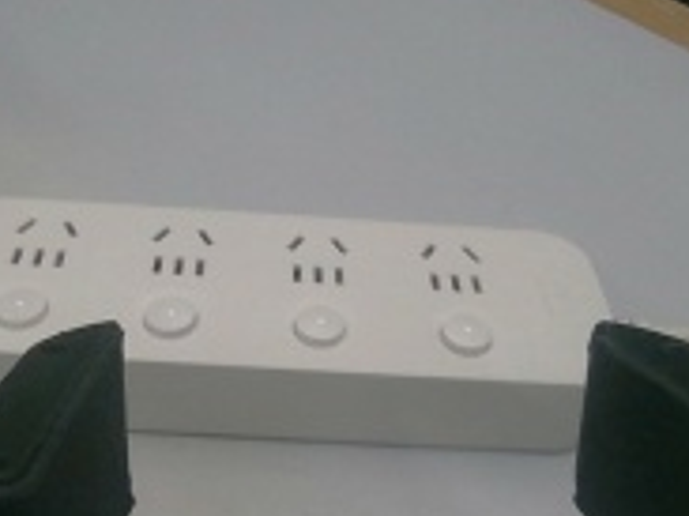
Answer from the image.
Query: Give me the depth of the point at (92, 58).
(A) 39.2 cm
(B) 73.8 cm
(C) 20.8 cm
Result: A
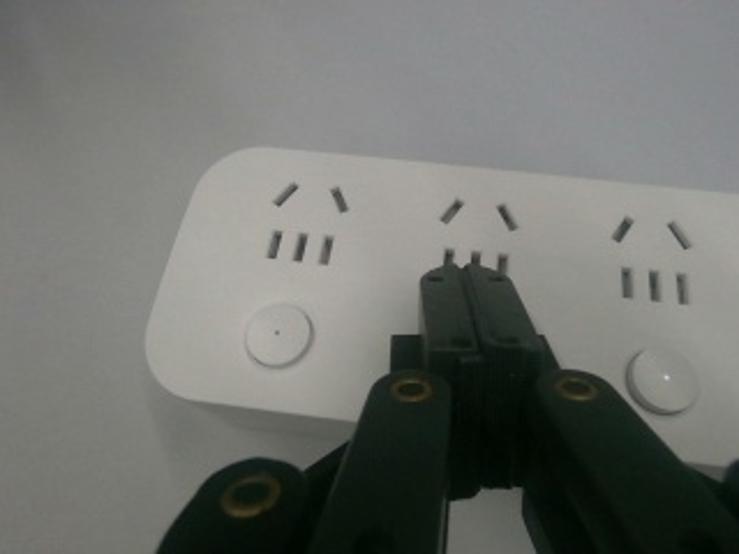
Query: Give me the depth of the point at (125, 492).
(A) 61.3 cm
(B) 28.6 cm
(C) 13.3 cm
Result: C
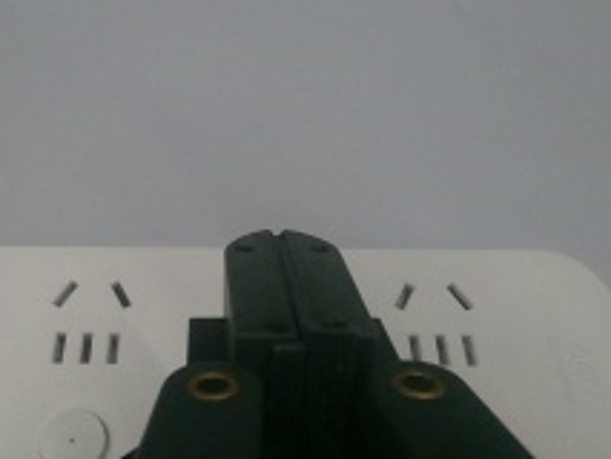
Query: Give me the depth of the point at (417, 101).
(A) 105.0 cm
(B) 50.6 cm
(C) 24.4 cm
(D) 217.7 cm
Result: C
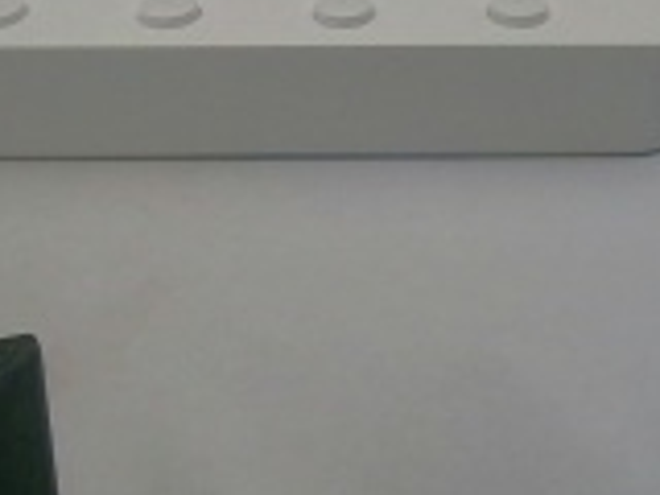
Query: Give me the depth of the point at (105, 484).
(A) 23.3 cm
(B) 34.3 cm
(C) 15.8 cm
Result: C
